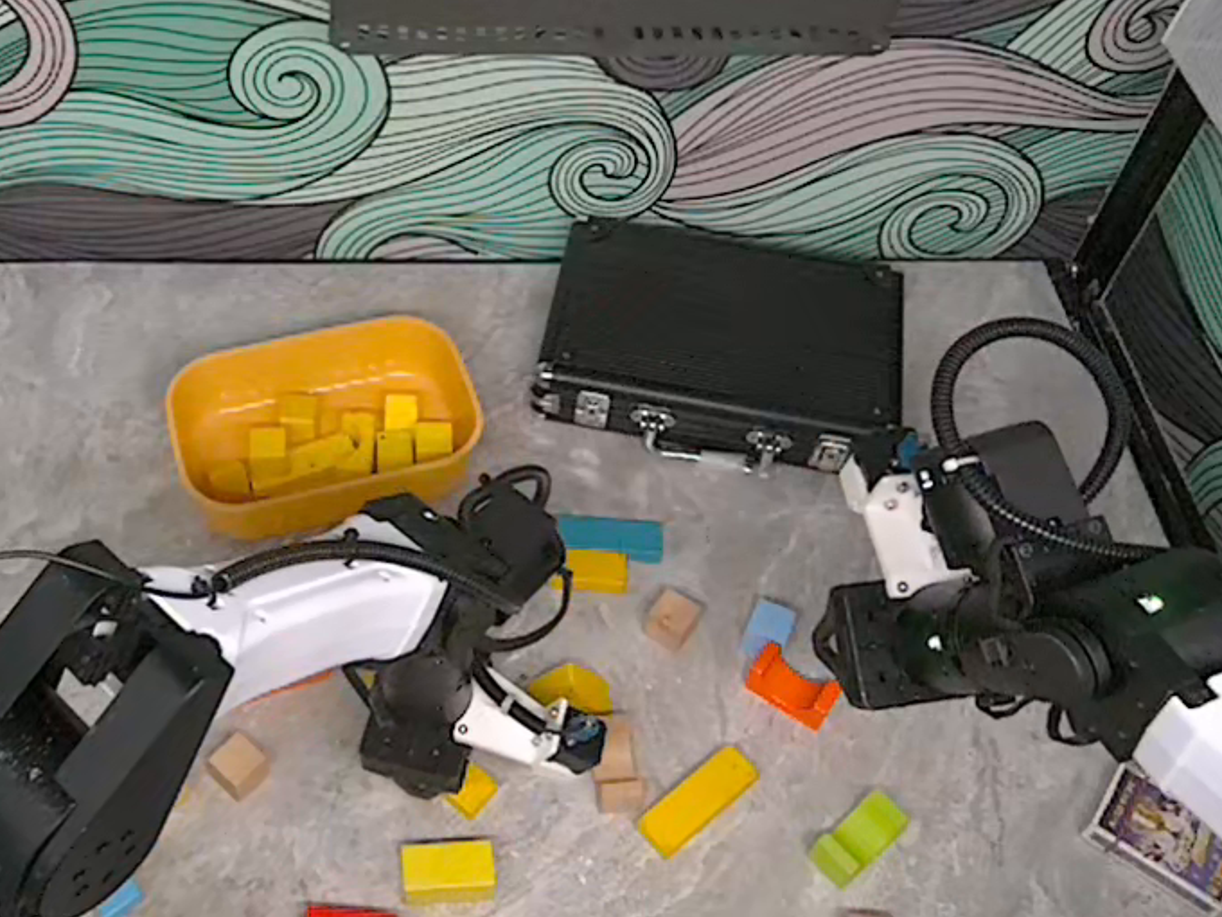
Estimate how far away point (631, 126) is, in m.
1.17
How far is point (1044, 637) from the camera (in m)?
0.54
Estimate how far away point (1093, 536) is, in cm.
59.1
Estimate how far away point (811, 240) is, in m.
1.25
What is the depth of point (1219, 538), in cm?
109.4
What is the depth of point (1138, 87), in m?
1.13
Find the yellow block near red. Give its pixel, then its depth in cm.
(433, 872), 84.0 cm
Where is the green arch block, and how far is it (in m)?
(874, 829), 0.876 m
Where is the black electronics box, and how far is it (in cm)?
(662, 337), 112.1 cm
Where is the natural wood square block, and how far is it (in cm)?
(671, 617), 97.3 cm
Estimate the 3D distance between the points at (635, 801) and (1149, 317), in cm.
70.1
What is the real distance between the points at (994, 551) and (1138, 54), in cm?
70.1
